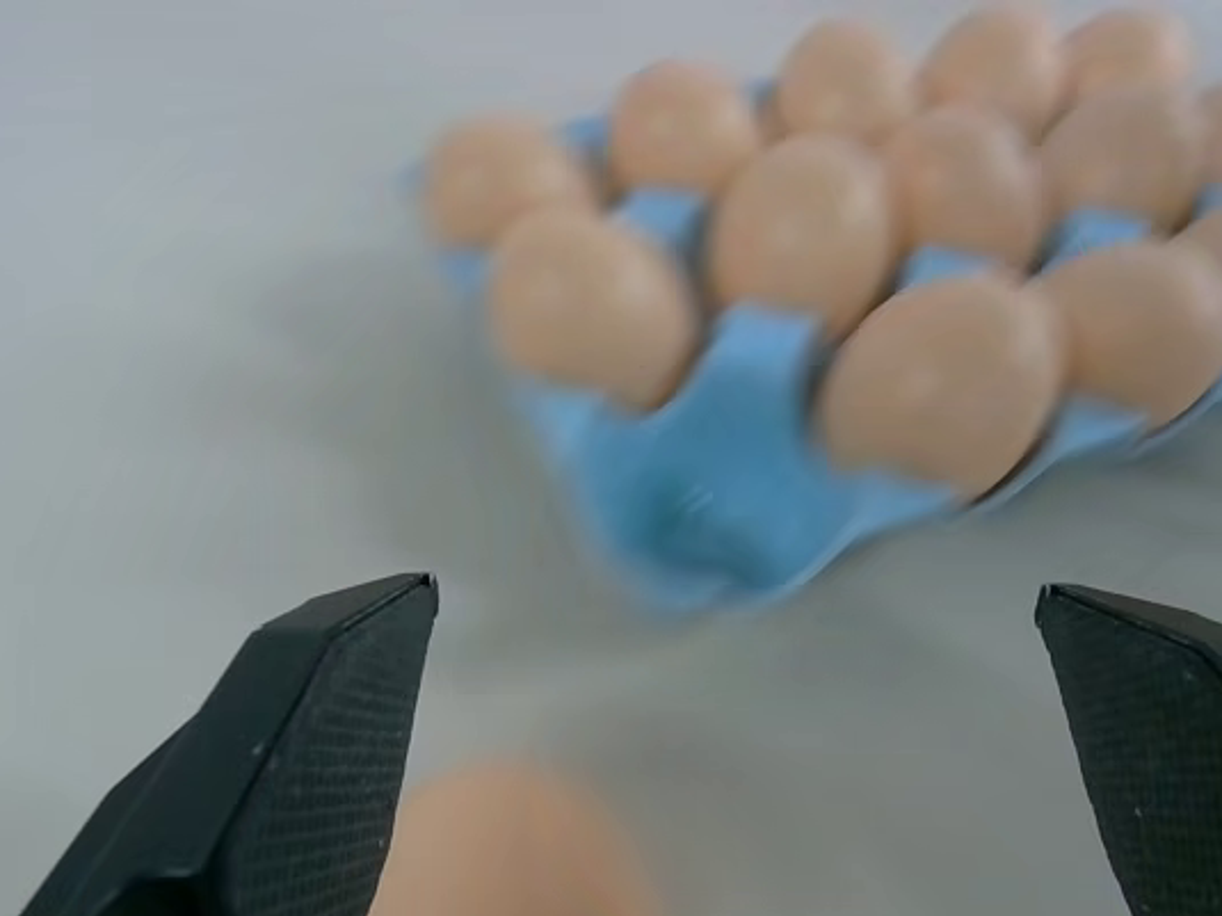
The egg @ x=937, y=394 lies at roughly 14.8 centimetres from the camera.
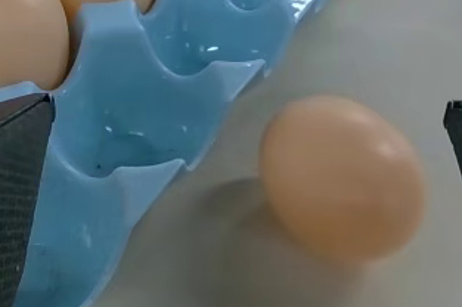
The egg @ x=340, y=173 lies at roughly 13.6 centimetres from the camera.
